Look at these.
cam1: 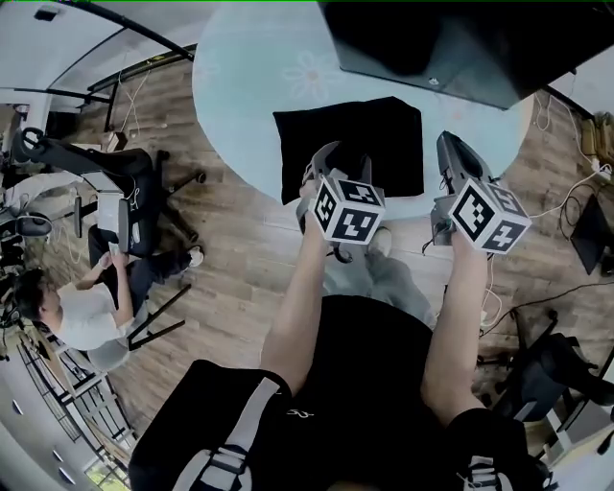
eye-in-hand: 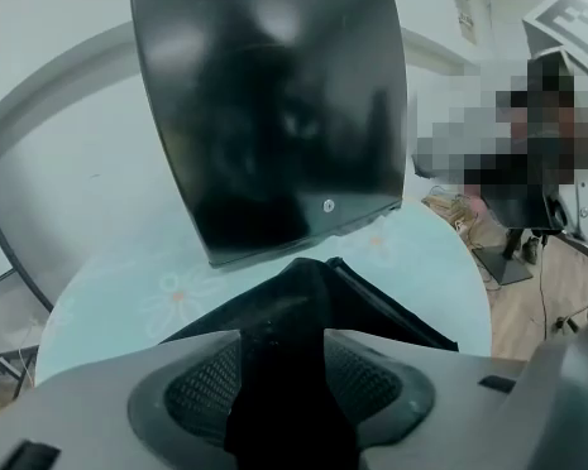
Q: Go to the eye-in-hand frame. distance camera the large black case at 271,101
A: 20.1cm
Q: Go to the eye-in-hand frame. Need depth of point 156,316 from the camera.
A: 24.1cm
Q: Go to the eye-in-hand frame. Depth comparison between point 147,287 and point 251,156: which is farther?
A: point 147,287
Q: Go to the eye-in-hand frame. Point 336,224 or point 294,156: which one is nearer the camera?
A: point 294,156
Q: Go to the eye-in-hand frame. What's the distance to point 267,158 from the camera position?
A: 23.3cm
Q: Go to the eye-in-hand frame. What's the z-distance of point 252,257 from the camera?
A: 29.5cm
